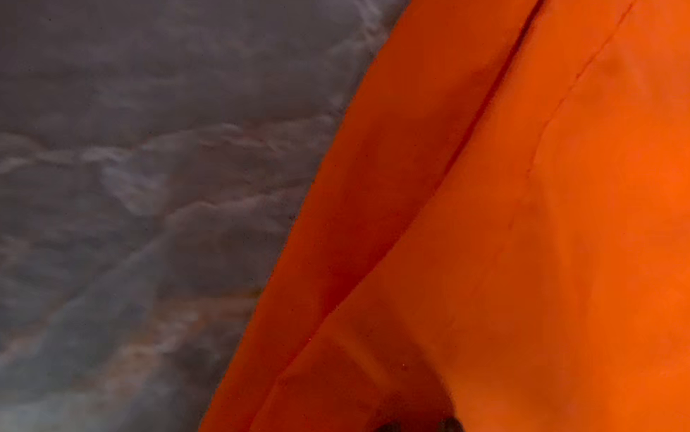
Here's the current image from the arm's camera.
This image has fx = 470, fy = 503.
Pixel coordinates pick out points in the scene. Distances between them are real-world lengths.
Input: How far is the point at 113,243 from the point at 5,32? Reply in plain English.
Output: ~3.3 cm
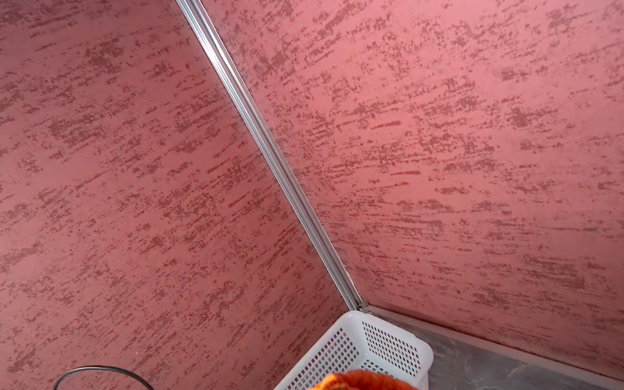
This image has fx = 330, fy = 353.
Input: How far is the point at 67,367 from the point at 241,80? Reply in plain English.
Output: ~63.9 cm
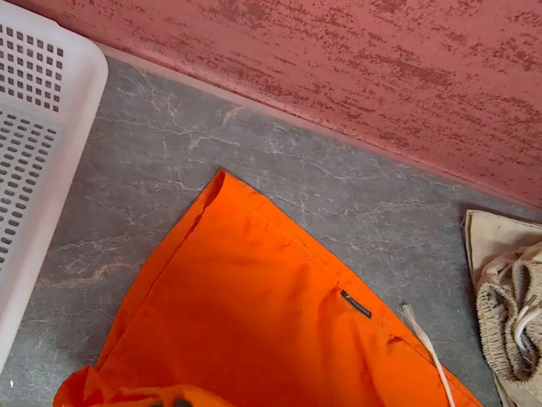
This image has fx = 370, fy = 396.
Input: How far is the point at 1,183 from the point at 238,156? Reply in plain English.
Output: ~29.7 cm
